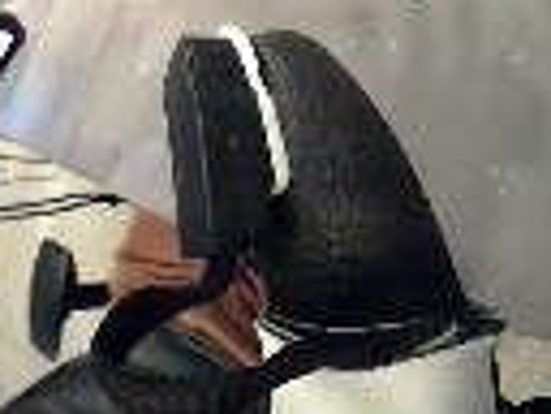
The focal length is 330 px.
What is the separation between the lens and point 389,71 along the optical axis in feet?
0.757

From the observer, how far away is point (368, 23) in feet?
0.756

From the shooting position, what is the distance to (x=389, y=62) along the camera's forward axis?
23.0 cm

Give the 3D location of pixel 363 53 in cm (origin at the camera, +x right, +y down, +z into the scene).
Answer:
(7.0, -10.4, 23.5)

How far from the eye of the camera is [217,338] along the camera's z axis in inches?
17.85

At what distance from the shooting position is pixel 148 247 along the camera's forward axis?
509mm

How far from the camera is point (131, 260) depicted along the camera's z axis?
518 millimetres

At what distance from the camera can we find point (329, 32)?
0.785 ft

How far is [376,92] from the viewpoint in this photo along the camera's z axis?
235mm

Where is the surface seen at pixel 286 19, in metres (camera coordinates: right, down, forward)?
(0.017, -0.145, 0.247)

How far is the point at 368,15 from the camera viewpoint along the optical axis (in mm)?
230
